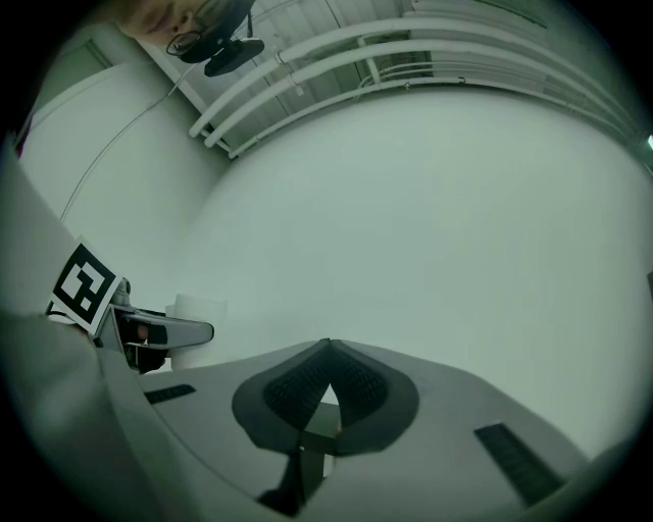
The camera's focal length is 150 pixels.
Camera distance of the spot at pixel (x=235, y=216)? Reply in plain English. The camera sees the spot at pixel (x=235, y=216) at a depth of 22.8 in.
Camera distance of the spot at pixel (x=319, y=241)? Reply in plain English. The camera sees the spot at pixel (x=319, y=241) at a depth of 13.2 in.
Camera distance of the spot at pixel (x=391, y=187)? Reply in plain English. The camera sees the spot at pixel (x=391, y=187) at a depth of 13.0 in.
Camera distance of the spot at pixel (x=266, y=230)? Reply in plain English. The camera sees the spot at pixel (x=266, y=230) at a depth of 17.1 in.
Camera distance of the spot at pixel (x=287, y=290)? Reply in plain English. The camera sees the spot at pixel (x=287, y=290) at a depth of 12.2 in.
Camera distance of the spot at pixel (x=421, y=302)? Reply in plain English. The camera sees the spot at pixel (x=421, y=302) at a depth of 8.2 in.
